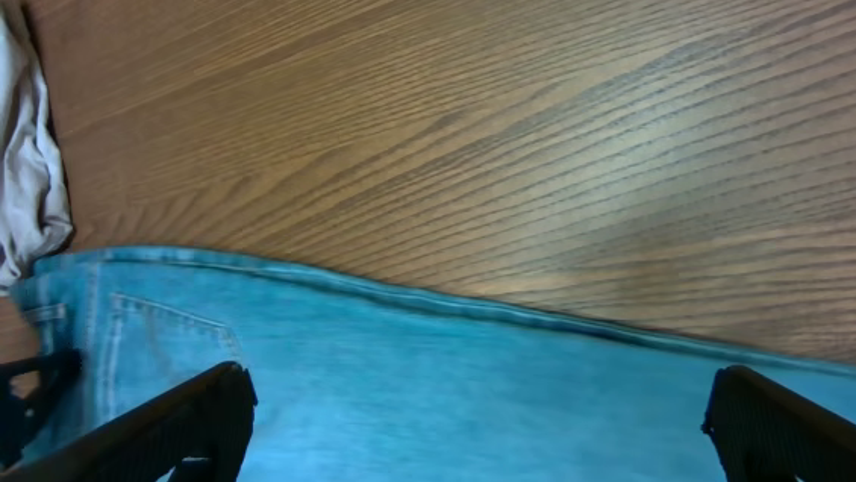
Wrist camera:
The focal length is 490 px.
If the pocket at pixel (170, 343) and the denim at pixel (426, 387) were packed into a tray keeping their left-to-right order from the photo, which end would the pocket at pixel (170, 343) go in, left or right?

Left.

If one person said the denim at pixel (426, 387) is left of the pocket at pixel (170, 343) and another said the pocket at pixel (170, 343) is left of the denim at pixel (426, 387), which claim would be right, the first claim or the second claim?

The second claim.

